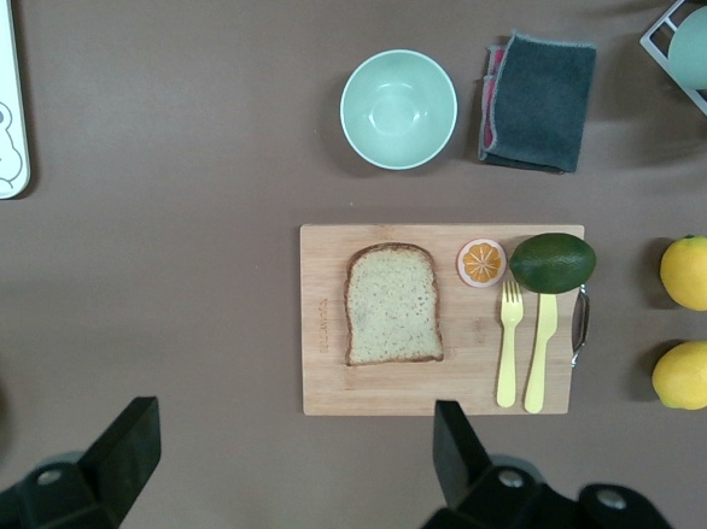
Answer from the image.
The direction the orange slice must move sideways to be horizontally centred in the image is left.
For the cutting board near [395, 387] to line up with the gripper, a person would need to move it in this view to the left.
For the cutting board near [395, 387] versus the orange slice in the camera frame, the vertical direction is down.
